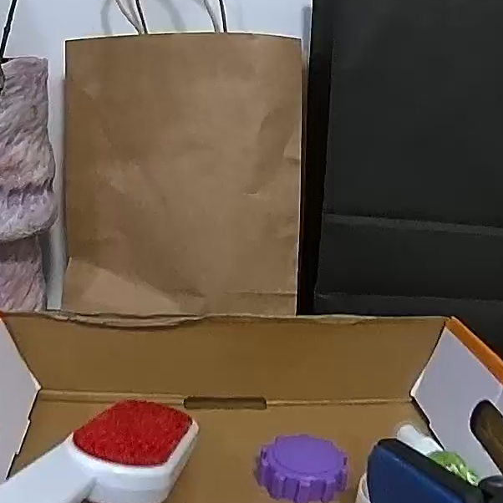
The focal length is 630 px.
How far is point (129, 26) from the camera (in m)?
0.534
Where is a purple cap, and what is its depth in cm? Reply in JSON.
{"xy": [306, 470], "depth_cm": 33.8}
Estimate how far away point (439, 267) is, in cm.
47.5
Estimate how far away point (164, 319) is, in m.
0.422
